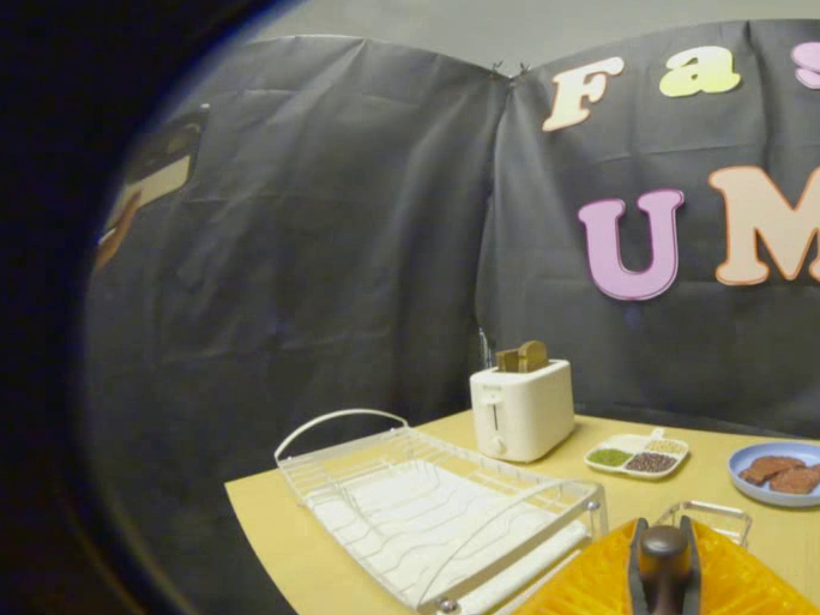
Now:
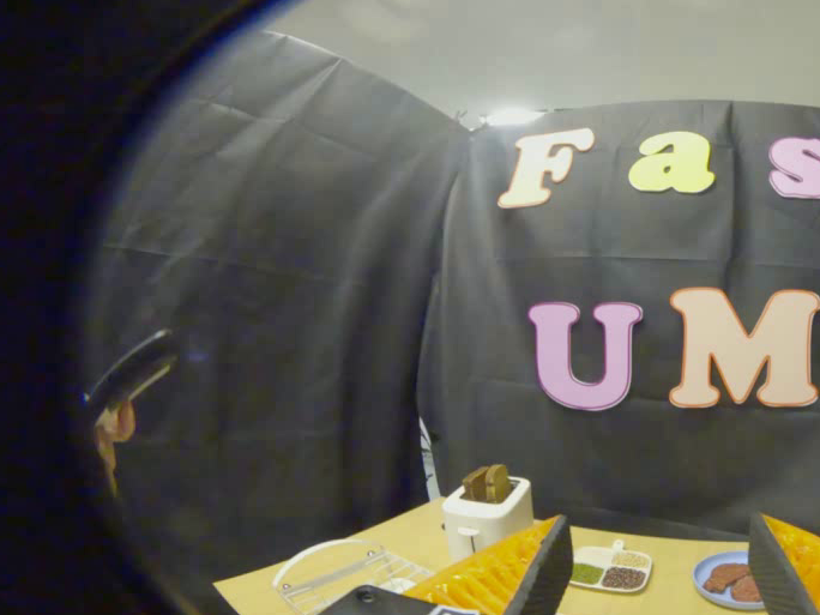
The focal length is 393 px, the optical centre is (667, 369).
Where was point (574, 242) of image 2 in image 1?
[614, 147]
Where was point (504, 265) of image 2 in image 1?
[552, 178]
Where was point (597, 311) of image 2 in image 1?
[640, 201]
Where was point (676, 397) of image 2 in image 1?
[724, 274]
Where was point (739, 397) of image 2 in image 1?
[789, 272]
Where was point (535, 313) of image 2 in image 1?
[583, 213]
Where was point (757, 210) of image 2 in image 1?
[787, 101]
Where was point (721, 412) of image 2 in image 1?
[772, 292]
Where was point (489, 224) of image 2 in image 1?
[536, 147]
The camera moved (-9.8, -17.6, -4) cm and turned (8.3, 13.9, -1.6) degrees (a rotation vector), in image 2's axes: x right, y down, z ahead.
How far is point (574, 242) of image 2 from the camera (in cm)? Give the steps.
In image 1: (614, 147)
Lens distortion: too large to triangulate
Estimated depth ≈ 96.4 cm
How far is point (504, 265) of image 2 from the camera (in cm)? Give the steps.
In image 1: (552, 178)
Lens distortion: too large to triangulate
Estimated depth ≈ 100.1 cm
